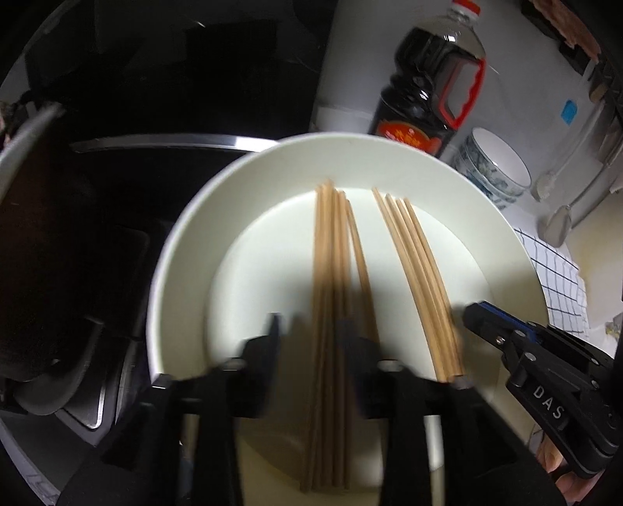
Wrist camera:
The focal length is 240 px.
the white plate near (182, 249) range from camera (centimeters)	11.6
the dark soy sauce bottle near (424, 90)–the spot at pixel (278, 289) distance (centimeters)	23.7
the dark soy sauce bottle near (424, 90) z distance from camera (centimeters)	17.6
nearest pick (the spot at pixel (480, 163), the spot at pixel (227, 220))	spot at pixel (227, 220)
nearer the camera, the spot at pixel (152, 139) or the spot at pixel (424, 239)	spot at pixel (424, 239)
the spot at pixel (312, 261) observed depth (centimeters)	18.2
